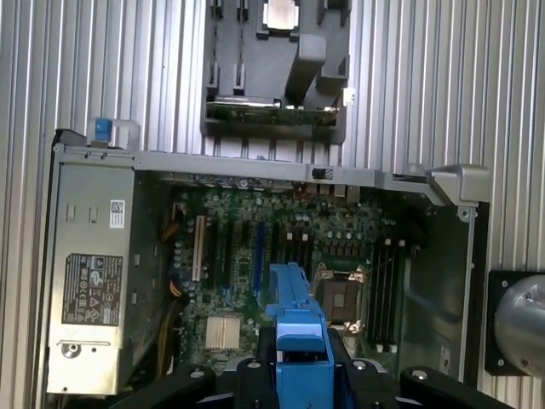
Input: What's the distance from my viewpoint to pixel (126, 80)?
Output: Approx. 464 millimetres
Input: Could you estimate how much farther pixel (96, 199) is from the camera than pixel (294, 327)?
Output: Approx. 177 millimetres
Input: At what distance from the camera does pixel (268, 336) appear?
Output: Approx. 138 millimetres
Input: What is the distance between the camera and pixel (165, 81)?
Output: Approx. 468 millimetres
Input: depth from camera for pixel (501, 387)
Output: Approx. 510 millimetres
